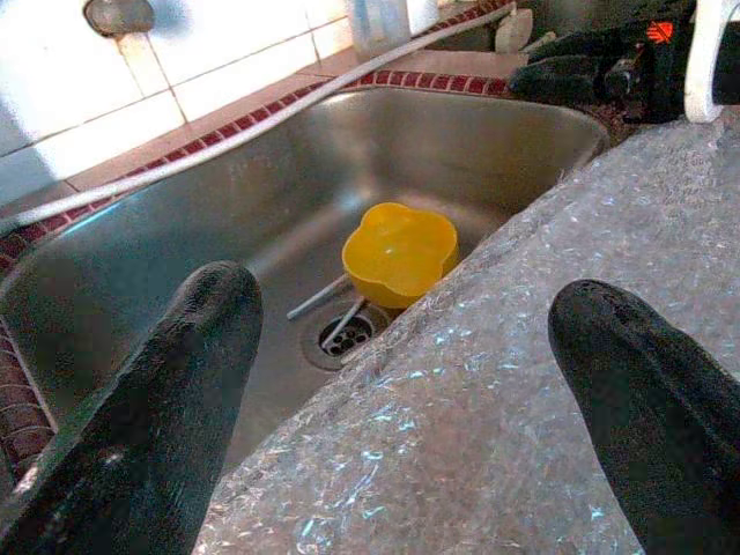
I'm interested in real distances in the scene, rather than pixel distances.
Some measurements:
dist the point at [211, 526] to the point at [406, 64]: 488 mm
extra camera distance the point at [211, 526] compared to the point at [657, 503]: 61 mm
the point at [488, 406] z distance from camera: 143 mm
3D dist the point at [446, 316] to the point at [105, 431]: 130 mm
the point at [446, 316] camera range: 173 mm
estimated depth of the point at [105, 431]: 58 mm
